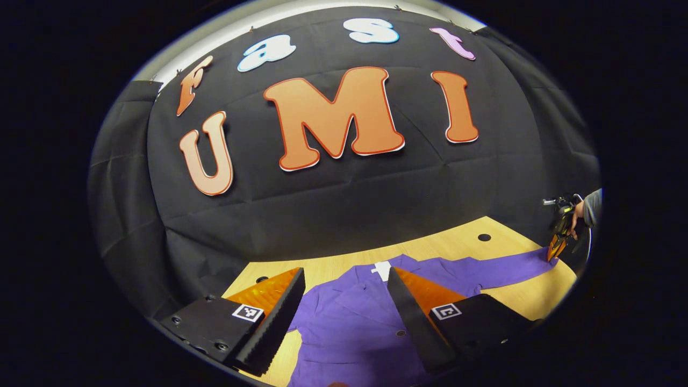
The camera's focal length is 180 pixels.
If you measured from the camera, would the point at 275,205 or the point at 273,151 be closer? Tell me briefly.
=> The point at 273,151 is closer.
Depth of the point at 232,172 from the viewer? Tell me briefly.
=> Roughly 20.1 inches.
Which lies at the greater depth: the point at 290,137 or the point at 327,310? Tell me briefly.
=> My answer is the point at 290,137.
Find the depth of the point at 342,117. Tell me briefly.
=> That's 17.8 inches.
Along the viewing direction, how far away is the point at 250,162? Tell me briefly.
=> About 19.8 inches from the camera.
what's the real distance the point at 327,310 to the point at 250,162
Tell me briefly.
=> Estimated: 22.7 inches.
